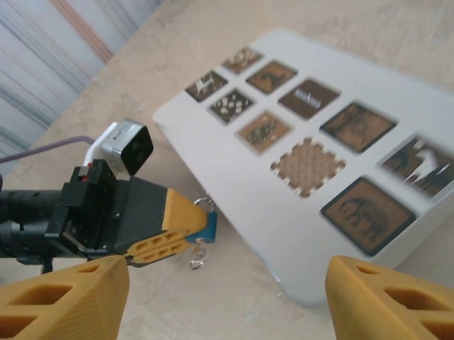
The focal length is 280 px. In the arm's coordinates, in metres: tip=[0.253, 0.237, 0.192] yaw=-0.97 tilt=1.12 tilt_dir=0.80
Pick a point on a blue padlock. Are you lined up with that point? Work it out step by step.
Blue padlock: pixel (207, 234)
Spot straight below the gripper: (310, 325)
Offset right in the picture: about -0.063 m
Offset up in the picture: about 0.062 m
Picture right, in the arm's axes = (cos(yaw), sin(yaw)) = (cos(-0.97), sin(-0.97)) = (0.565, -0.825)
Picture up, in the arm's axes = (-sin(yaw), cos(yaw)) = (0.825, 0.565)
Move = offset right * picture right + offset up * picture up = -0.063 * (0.565, -0.825) + 0.062 * (0.825, 0.565) = (0.016, 0.087) m
New position = tip + move = (0.253, 0.237) + (0.016, 0.087) = (0.269, 0.324) m
Length of the move = sqrt(0.016^2 + 0.087^2) = 0.088 m
Lined up (within 0.02 m)? 0.088 >= 0.02, so no
